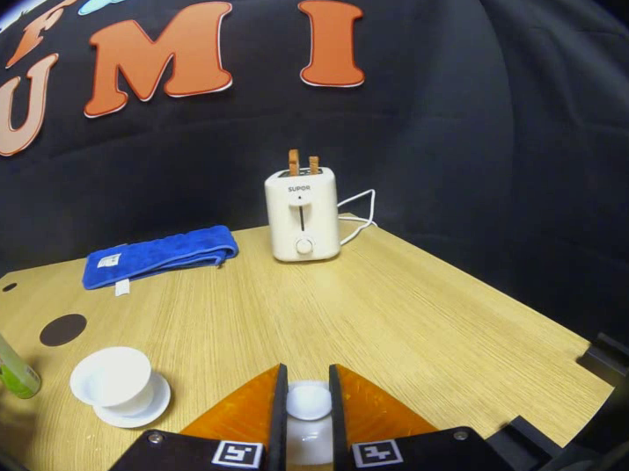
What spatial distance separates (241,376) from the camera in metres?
0.24

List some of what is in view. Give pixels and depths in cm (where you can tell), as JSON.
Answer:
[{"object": "white lid", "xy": [310, 403], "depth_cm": 11.1}, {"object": "cup", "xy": [116, 376], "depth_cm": 16.0}, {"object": "wooden table", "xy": [407, 316], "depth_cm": 32.4}, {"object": "folded blue cloth", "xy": [160, 254], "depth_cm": 54.9}, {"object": "white toaster", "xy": [302, 213], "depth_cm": 49.4}, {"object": "dark round coaster", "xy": [62, 330]}]

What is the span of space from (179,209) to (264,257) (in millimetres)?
297

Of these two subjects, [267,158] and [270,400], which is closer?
[270,400]

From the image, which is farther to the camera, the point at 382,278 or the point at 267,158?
the point at 267,158

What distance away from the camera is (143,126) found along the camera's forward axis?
55.2 cm

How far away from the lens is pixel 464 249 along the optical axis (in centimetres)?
82.3

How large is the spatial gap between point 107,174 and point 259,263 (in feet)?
1.58

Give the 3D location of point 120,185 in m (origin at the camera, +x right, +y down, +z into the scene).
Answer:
(-0.492, -0.152, 0.588)

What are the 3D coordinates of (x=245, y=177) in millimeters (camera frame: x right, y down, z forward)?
(-179, -175, 706)

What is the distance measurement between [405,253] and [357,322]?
0.26 metres

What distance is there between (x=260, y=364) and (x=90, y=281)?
1.476 feet

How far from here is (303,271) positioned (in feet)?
1.60

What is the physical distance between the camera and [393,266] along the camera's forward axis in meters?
0.48

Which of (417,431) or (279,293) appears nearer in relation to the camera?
(417,431)

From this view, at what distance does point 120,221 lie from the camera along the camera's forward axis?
620mm

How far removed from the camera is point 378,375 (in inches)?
8.99

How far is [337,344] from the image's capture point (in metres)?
0.28
